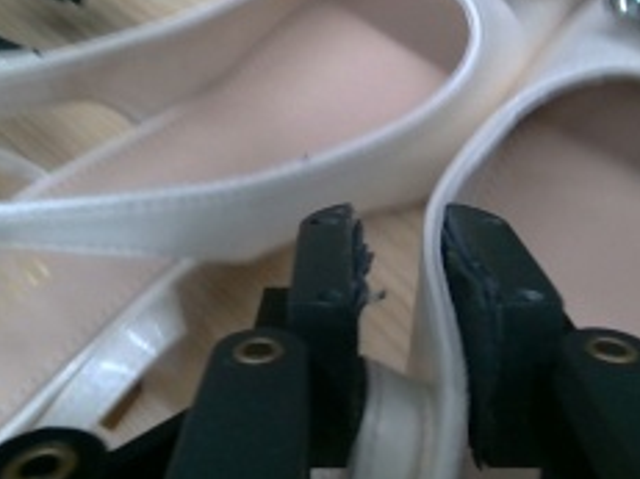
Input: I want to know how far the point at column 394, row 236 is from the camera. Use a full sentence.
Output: The distance between the lens and the point at column 394, row 236 is 0.163 m.
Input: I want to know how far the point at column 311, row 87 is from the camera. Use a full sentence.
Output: The distance between the lens and the point at column 311, row 87 is 0.175 m.
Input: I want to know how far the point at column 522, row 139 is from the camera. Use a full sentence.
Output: The distance between the lens and the point at column 522, row 139 is 0.146 m.
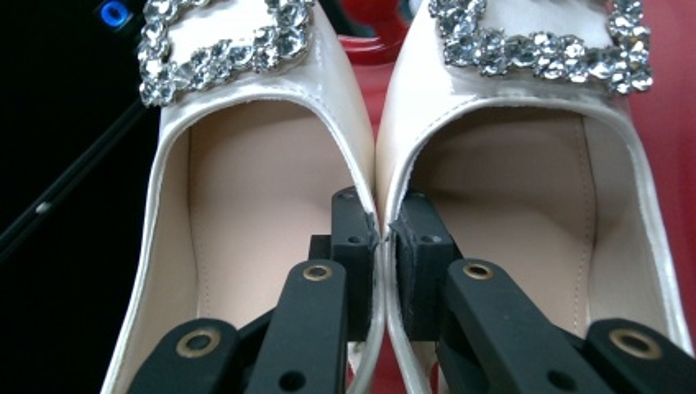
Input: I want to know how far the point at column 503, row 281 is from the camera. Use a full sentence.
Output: The distance between the lens and the point at column 503, row 281 is 0.067 m.
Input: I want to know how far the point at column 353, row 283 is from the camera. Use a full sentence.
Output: The distance between the lens and the point at column 353, row 283 is 0.079 m.
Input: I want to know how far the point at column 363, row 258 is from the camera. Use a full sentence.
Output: The distance between the lens and the point at column 363, row 258 is 0.077 m.
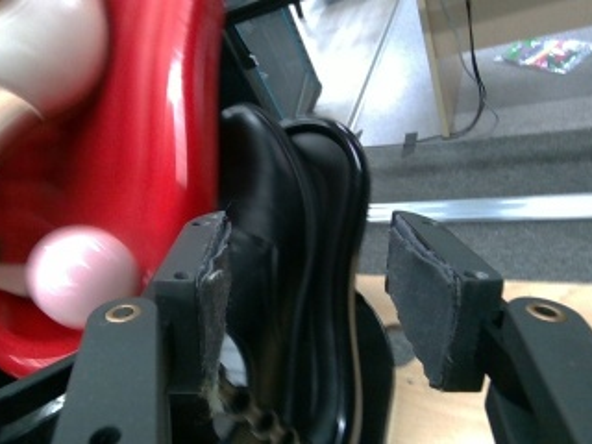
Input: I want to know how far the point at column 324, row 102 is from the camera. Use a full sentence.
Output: The distance between the lens and the point at column 324, row 102 is 2.101 m.
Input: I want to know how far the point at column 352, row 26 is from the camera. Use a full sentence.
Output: The distance between the lens and the point at column 352, row 26 is 2.579 m.
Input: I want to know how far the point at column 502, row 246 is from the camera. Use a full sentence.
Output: The distance between the lens and the point at column 502, row 246 is 1.206 m.
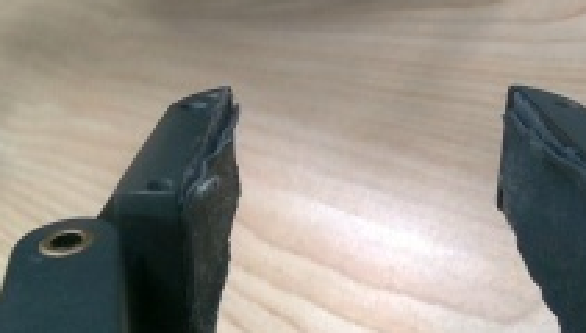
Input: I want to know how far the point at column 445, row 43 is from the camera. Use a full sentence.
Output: The distance between the lens and the point at column 445, row 43 is 0.210 m.
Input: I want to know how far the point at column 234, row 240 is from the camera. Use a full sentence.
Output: The distance between the lens and the point at column 234, row 240 is 0.221 m.
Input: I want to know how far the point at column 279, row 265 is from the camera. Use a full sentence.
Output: The distance between the lens and the point at column 279, row 265 is 0.205 m.
